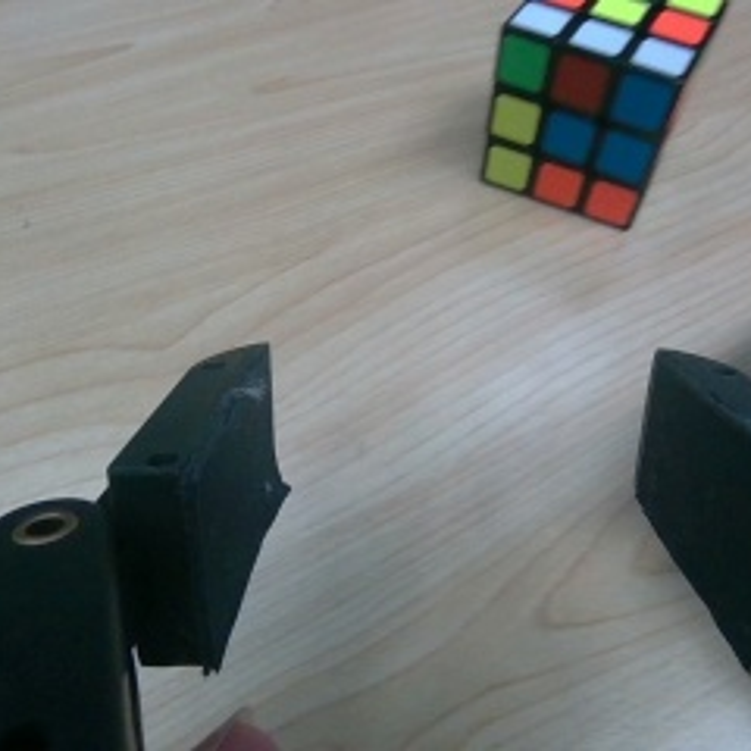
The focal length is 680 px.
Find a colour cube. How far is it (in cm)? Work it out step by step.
Location: (599, 54)
Opposite edges: (498, 54), (672, 115)
Size in pixels = √((672 − 498)² + (115 − 54)²) = 184 px
True size ≈ 5.5 cm
Distance = focal length × true size / size in pixels = 680 × 5.5 / 184 = 20.3 cm
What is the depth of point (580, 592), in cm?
16.3
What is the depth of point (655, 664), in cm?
15.5
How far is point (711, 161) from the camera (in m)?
0.256
